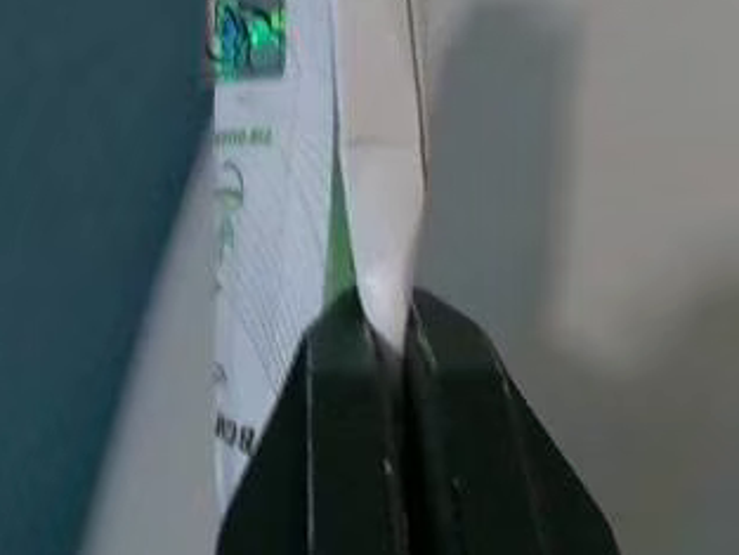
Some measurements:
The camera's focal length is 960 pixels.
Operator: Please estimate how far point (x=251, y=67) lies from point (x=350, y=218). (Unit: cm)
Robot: About 5.2 cm.
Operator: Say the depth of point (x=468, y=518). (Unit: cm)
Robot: About 7.1 cm.
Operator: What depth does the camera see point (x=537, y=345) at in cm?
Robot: About 18.1 cm.
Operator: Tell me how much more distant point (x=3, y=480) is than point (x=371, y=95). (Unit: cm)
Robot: About 24.4 cm.
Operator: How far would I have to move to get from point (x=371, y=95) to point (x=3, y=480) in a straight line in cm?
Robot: About 29.2 cm.
